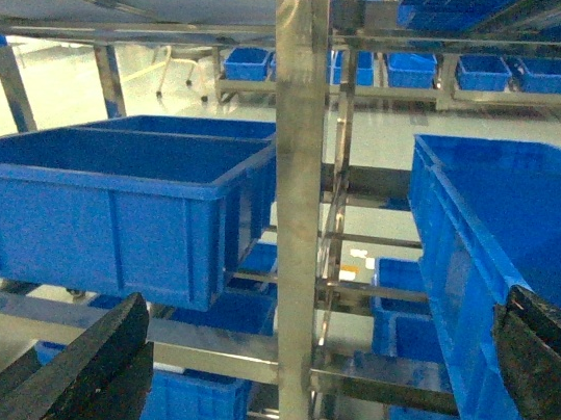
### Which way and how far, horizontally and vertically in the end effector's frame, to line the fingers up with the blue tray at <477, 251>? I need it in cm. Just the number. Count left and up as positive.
(-16.8, -15.8)

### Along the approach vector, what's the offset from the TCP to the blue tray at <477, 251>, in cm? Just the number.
24.1

